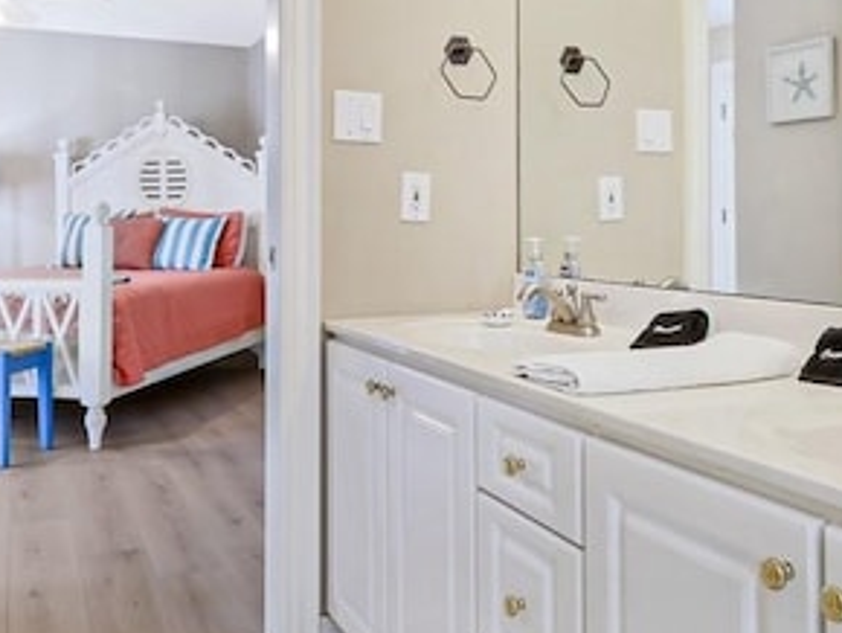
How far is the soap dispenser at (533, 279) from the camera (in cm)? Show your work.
Edges: (535, 236), (535, 320)
True size ≈ 20.3 cm
Apparent size = 320 - 236 = 84 px
Focal length ≈ 850 px
Distance = focal length × true size / apparent size = 850 × 20.3 / 84 = 205.4 cm
